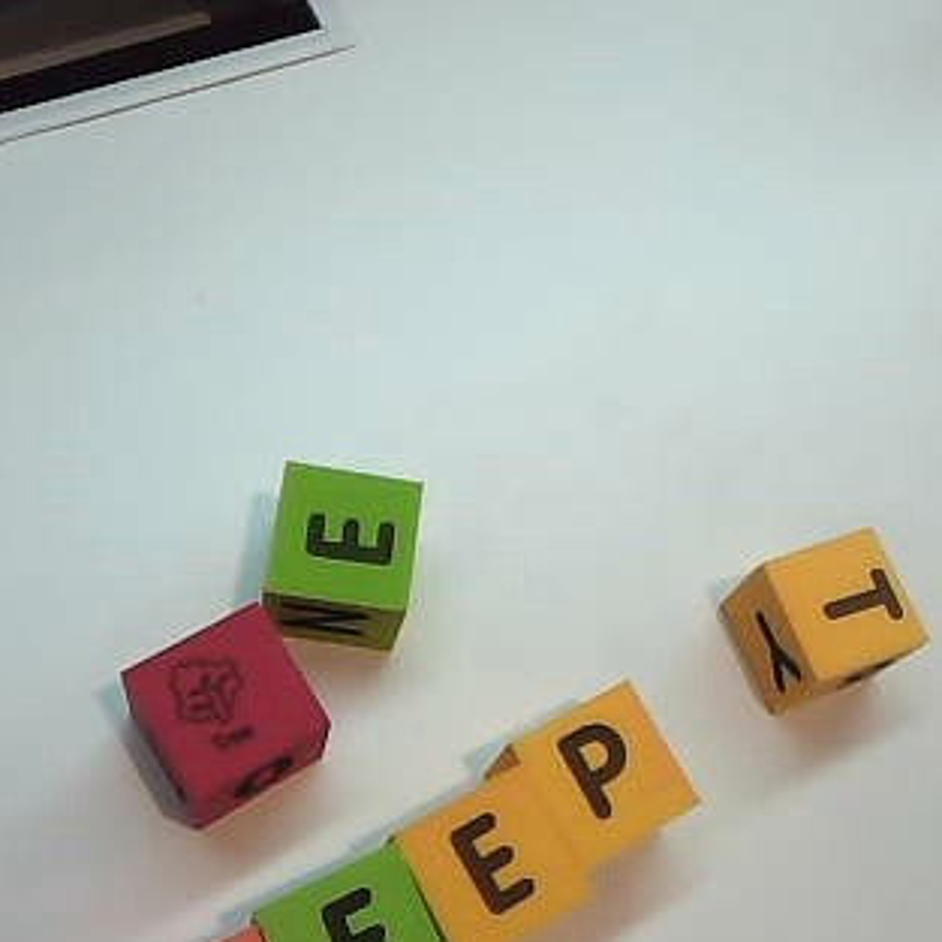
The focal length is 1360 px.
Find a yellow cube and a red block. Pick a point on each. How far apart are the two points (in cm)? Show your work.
Yellow cube: at (820, 615), depth ≈ 51.5 cm
Red block: at (227, 705), depth ≈ 45.4 cm
Offset in the image plane ≈ 21.1 cm
Depth offset = 51.5 - 45.4 = 6.1 cm
Distance = √(offset in the image plane² + depth offset²) = √(21.1² + 6.1²) = 22.0 cm
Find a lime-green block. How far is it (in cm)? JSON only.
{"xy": [353, 922], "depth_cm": 43.5}
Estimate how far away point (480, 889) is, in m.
0.448
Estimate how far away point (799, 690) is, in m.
0.520
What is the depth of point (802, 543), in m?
0.583
